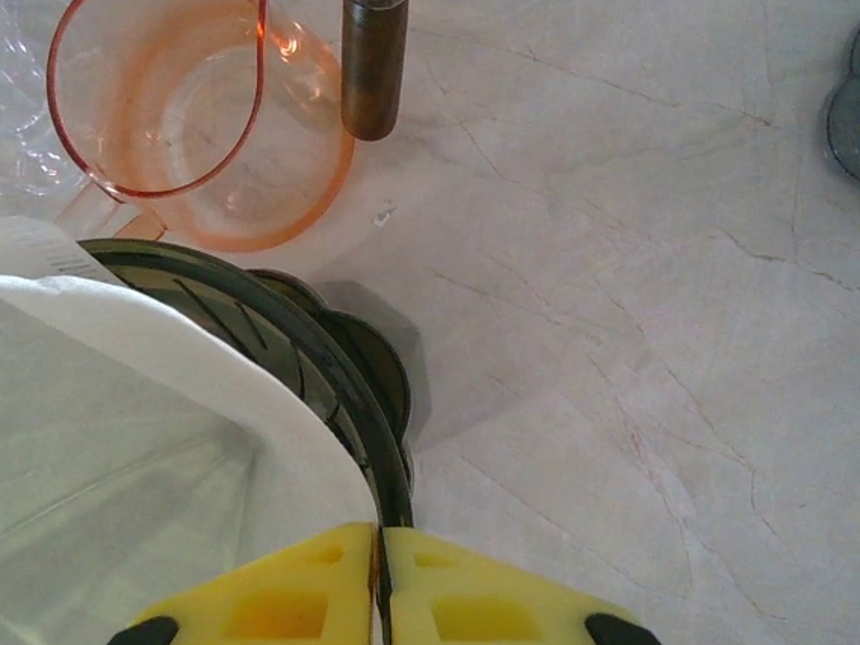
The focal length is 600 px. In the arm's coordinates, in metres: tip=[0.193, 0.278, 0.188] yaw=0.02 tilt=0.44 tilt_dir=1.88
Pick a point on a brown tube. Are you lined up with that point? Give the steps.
Brown tube: pixel (374, 15)
Going straight down, the gripper lands at: (429, 395)
Offset right in the image: about -0.010 m
Offset up in the image: about 0.126 m
Image right, in the arm's axes = (cos(yaw), sin(yaw)) = (cos(0.02), sin(0.02)) = (1.000, 0.020)
Image up, in the arm's axes = (-sin(yaw), cos(yaw)) = (-0.020, 1.000)
Move = offset right * image right + offset up * image up = -0.010 * (1.000, 0.020) + 0.126 * (-0.020, 1.000) = (-0.013, 0.126) m
New position = tip + move = (0.193, 0.278) + (-0.013, 0.126) = (0.180, 0.404) m
Distance to move = sqrt((-0.013)^2 + 0.126^2) = 0.127 m
Lined up (within 0.02 m)? 0.127 >= 0.02, so no
